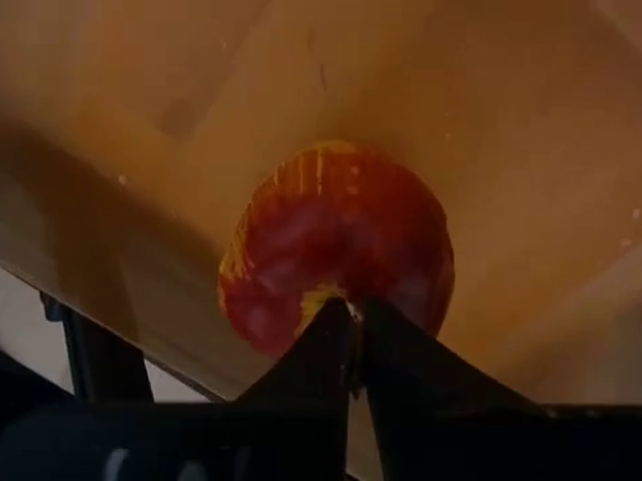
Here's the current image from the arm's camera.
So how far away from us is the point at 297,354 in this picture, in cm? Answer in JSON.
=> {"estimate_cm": 7.3}
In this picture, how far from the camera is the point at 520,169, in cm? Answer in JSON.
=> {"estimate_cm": 17.5}
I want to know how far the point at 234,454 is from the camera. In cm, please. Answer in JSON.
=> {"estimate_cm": 3.4}
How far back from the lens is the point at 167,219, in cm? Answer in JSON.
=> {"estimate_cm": 21.4}
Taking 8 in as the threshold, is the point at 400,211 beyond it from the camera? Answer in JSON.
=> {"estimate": false}
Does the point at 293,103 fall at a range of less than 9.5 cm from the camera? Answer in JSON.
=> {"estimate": false}
